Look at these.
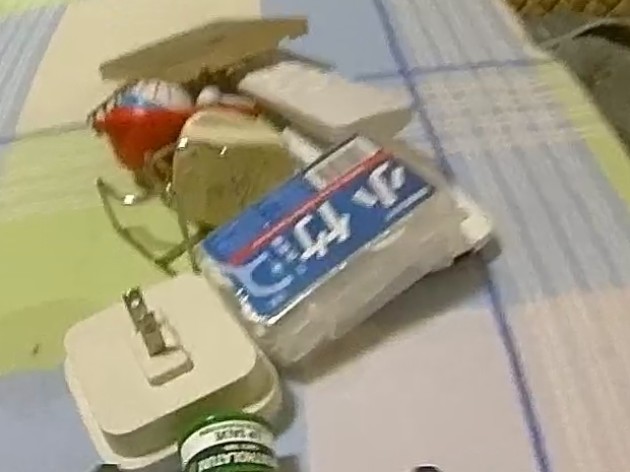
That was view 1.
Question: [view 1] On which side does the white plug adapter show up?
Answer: left

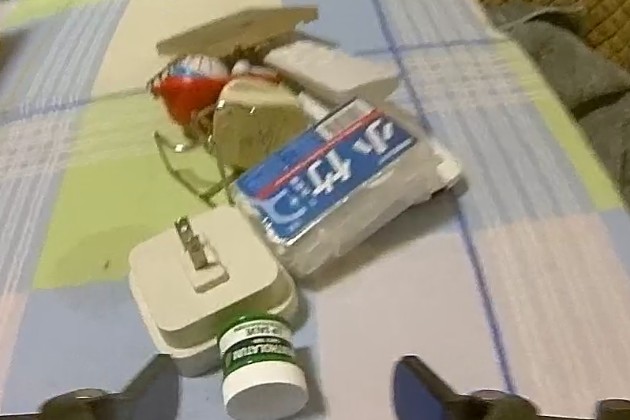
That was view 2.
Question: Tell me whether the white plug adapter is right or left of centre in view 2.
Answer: left

